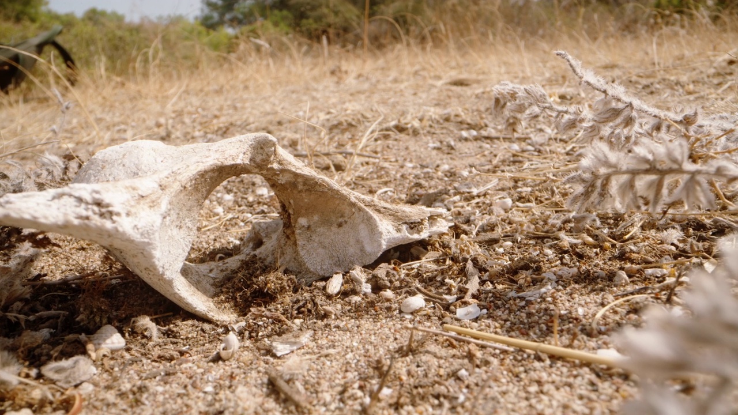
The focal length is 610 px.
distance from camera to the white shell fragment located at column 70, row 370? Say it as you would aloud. Nine inches.
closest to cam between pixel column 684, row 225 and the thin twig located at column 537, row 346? The thin twig located at column 537, row 346.
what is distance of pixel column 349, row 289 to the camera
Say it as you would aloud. Eleven inches.
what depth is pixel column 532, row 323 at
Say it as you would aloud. Nine inches.
